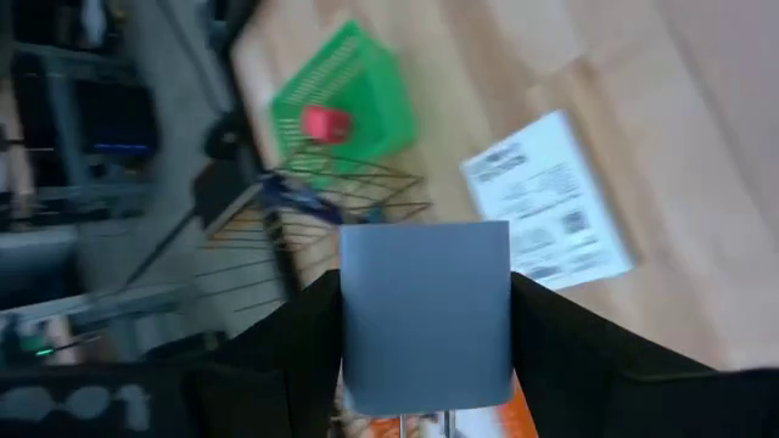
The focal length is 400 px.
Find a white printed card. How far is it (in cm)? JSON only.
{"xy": [549, 218], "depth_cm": 28.2}
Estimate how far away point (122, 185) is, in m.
3.02
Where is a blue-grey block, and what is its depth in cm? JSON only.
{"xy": [424, 313], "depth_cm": 9.0}
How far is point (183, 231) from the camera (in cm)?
294.6
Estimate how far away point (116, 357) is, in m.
2.34
